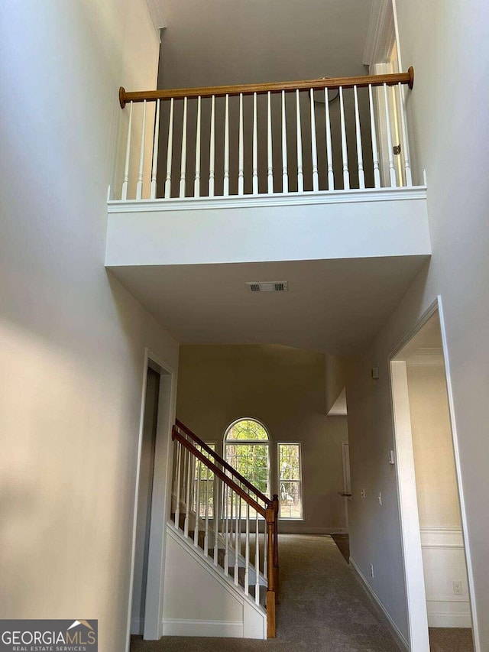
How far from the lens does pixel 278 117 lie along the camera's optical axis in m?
5.46

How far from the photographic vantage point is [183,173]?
291 cm

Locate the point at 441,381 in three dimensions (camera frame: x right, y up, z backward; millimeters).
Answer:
(1863, -521, -4191)

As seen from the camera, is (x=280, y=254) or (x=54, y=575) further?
(x=280, y=254)

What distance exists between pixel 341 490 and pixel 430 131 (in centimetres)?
833

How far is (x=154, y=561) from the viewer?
151 inches

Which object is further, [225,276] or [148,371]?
[148,371]

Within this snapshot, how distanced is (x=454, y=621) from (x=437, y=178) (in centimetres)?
372

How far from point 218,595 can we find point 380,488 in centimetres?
174

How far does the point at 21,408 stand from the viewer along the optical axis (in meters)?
1.77

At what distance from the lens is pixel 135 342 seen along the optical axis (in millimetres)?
3242

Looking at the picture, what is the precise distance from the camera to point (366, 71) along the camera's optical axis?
190 inches

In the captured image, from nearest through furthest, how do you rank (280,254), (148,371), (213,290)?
(280,254), (213,290), (148,371)

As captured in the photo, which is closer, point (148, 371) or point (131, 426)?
point (131, 426)

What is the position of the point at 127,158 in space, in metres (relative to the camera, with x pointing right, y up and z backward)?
(-0.77, 1.10, -2.90)

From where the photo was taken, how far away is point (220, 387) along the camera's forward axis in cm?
1009

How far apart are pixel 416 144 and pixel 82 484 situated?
9.46ft

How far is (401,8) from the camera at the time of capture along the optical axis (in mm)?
3305

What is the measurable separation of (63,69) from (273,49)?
319cm

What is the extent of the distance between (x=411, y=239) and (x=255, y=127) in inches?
46.2

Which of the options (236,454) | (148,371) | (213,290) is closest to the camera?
(213,290)

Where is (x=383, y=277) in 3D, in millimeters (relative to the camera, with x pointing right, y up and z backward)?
(871, 307, -2781)

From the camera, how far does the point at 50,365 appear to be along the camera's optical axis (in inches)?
79.2
